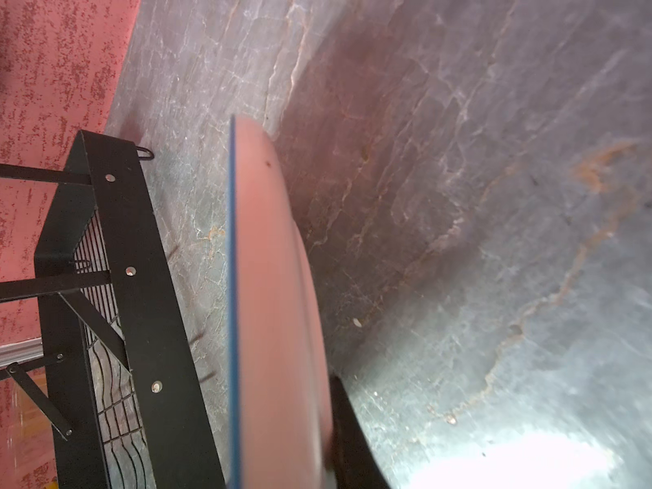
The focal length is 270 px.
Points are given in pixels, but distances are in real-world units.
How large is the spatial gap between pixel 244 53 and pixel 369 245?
185mm

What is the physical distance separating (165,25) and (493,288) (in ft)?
1.266

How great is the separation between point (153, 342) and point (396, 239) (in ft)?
0.689

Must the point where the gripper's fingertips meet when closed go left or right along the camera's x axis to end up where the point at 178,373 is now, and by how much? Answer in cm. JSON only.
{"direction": "left", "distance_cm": 11.6}

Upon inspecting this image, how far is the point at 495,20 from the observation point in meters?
0.132

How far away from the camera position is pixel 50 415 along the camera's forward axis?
1.086ft

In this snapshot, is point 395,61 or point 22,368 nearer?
point 395,61

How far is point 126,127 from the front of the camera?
13.72 inches

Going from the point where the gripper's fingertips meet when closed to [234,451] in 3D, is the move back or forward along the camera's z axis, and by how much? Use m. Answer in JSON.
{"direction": "back", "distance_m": 0.041}

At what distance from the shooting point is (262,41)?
0.687ft

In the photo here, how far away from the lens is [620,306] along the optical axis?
4.60 inches

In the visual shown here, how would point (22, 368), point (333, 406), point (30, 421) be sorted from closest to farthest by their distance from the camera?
point (333, 406)
point (22, 368)
point (30, 421)

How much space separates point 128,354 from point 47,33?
38.8 centimetres

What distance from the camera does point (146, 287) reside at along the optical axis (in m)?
0.235

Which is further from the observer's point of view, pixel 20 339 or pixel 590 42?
pixel 20 339

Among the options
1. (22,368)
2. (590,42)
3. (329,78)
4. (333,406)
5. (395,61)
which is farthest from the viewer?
(22,368)

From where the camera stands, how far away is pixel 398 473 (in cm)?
16.5

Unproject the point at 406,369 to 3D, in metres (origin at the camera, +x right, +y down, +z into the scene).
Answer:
(0.044, 0.065, 0.159)

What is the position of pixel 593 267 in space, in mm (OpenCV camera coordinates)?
(106, 9, 120)

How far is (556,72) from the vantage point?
0.402 ft

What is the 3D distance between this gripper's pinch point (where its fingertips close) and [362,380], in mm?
89

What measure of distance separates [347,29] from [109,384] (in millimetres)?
471

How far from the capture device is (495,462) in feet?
0.462

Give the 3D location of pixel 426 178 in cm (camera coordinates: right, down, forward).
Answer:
(5.2, -3.3, 15.0)

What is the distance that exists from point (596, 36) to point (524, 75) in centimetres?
2.3

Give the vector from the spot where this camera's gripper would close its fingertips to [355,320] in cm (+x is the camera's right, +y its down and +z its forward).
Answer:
(2.7, -0.5, 7.8)

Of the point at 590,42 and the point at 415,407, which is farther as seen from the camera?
the point at 415,407
